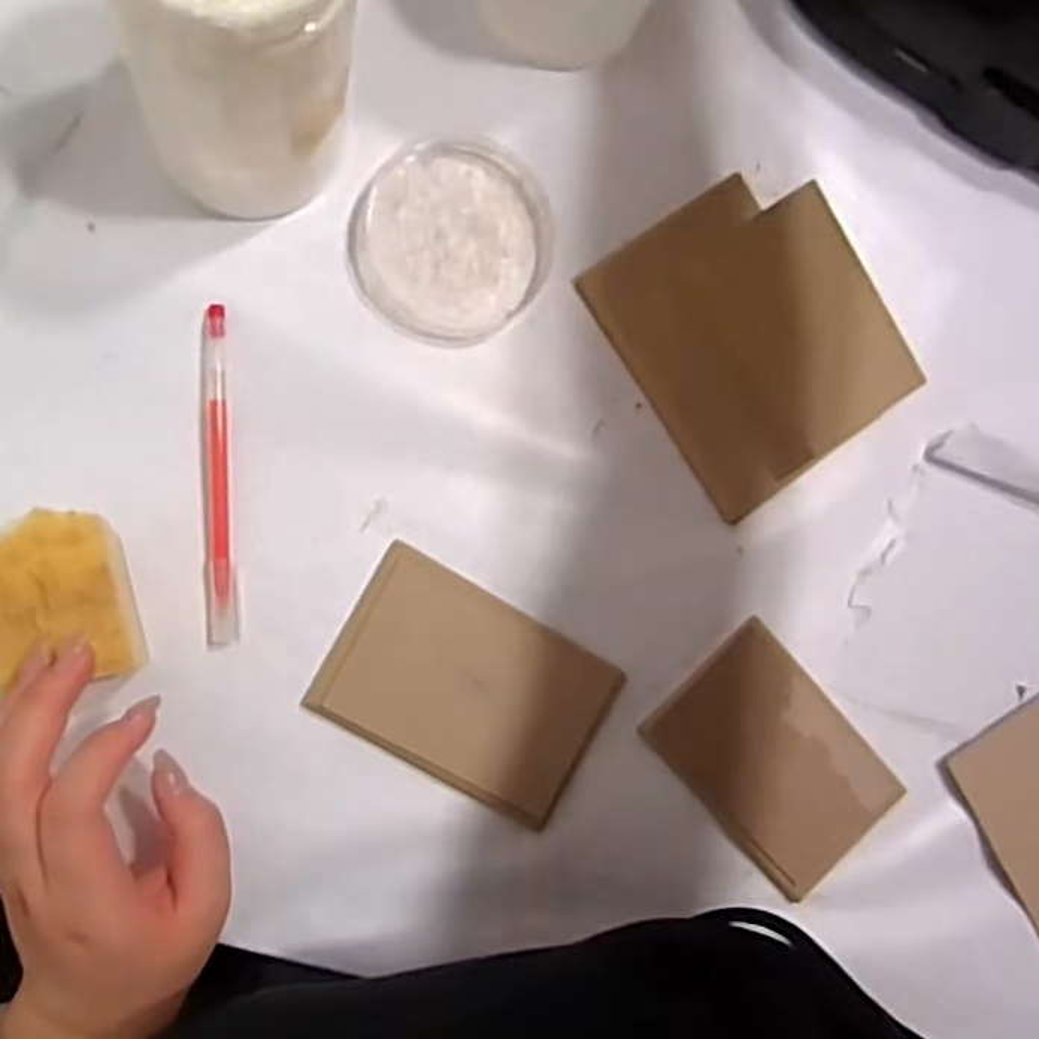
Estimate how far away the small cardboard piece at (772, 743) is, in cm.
46.7
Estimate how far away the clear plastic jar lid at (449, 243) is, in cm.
43.0
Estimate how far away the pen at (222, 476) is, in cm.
41.4
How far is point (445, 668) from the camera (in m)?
0.431
